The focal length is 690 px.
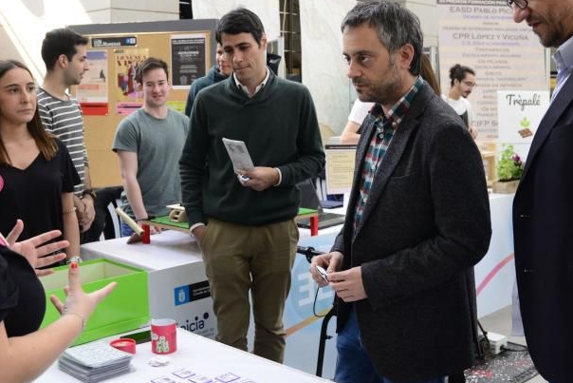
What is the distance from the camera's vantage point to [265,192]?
104 inches

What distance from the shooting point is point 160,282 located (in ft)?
8.79

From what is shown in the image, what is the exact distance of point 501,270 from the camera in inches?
183

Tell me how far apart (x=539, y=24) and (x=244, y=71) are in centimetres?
129

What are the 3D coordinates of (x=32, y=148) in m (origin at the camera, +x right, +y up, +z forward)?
(-0.94, 0.16, 2.55)

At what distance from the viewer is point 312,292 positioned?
11.2ft

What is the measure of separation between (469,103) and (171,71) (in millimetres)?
2644

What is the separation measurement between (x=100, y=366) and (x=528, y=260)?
1.05 meters

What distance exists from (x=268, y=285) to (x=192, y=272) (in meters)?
0.32

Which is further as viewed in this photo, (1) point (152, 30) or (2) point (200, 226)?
(1) point (152, 30)

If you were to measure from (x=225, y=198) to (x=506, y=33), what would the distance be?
201 inches

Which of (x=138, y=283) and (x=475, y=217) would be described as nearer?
(x=475, y=217)

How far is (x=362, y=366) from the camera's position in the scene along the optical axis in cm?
189

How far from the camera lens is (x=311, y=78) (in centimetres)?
733

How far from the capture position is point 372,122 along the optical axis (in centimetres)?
190

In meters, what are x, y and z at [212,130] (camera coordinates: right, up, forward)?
(-0.29, 0.24, 2.67)

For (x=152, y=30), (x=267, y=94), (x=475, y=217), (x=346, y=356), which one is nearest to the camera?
(x=475, y=217)

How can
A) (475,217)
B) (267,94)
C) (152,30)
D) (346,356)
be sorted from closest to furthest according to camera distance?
(475,217)
(346,356)
(267,94)
(152,30)

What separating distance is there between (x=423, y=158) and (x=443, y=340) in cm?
45

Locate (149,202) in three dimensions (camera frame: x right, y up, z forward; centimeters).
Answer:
(-74, -6, 373)

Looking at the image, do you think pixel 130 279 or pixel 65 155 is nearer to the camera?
pixel 130 279

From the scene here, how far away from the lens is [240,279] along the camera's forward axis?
2.66 metres

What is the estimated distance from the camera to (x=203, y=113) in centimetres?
269
